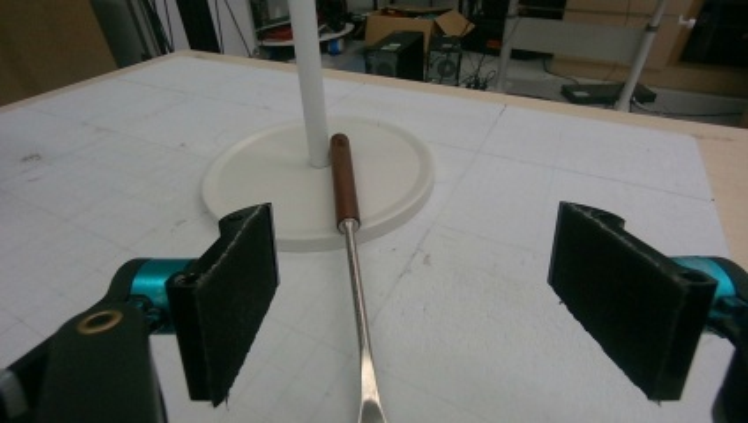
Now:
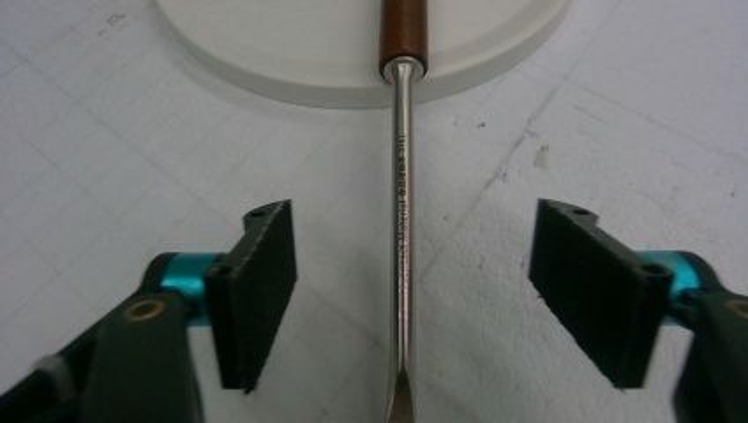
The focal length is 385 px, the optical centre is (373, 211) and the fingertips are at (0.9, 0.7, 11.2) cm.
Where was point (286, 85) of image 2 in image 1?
[286, 242]
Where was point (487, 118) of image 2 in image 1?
[396, 246]
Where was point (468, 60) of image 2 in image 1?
[381, 219]
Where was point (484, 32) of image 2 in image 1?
[388, 206]
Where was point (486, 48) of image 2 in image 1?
[389, 213]
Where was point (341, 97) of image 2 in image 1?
[316, 245]
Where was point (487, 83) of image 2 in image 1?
[394, 230]
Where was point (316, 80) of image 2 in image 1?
[302, 237]
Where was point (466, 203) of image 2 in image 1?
[390, 286]
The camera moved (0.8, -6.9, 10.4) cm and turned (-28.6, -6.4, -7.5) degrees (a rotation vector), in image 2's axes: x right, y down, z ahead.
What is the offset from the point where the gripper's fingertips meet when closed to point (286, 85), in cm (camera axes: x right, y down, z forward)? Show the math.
Match in image 1: (286, 242)
Lens distortion: small
Without the rotation = (286, 242) rotated by (28.6, 6.4, 7.5) degrees = (335, 31)
Shift in y = 31 - 85 = -54 px
Pixels from centre = 31 - 211 = -180 px
Depth = (focal length * move down - pixels from centre * move ahead) / shift = (385 * (-6.9) - (-180) * 10.4) / (-54) = (-2656.5 - (-1872)) / (-54) = -784.5 / (-54) = 14.5 cm
Right of the camera = (x - centre x) * depth / focal length = (286 - 373) * 14.5 / 385 = -3.3 cm
Down from the camera = (y - centre y) * depth / focal length = (85 - 211) * 14.5 / 385 = -4.7 cm
Offset = (right, down, depth) - fingertips = (-3.3, -4.7, 14.5) - (0.9, 0.7, 11.2) = (-4.2, -5.4, 3.3) cm
Between the fingers? no
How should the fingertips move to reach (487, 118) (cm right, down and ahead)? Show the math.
Match in image 1: (396, 246)
Lens distortion: small
Without the rotation = (396, 246) rotated by (28.6, 6.4, 7.5) degrees = (453, 50)
Shift in y = 50 - 118 = -68 px
Pixels from centre = 50 - 211 = -161 px
Depth = (focal length * move down - pixels from centre * move ahead) / shift = (385 * (-6.9) - (-161) * 10.4) / (-68) = (-2656.5 - (-1674.4)) / (-68) = -982.1 / (-68) = 14.4 cm
Right of the camera = (x - centre x) * depth / focal length = (487 - 373) * 14.4 / 385 = 4.3 cm
Down from the camera = (y - centre y) * depth / focal length = (118 - 211) * 14.4 / 385 = -3.5 cm
Offset = (right, down, depth) - fingertips = (4.3, -3.5, 14.4) - (0.9, 0.7, 11.2) = (3.4, -4.2, 3.2) cm
Between the fingers? no
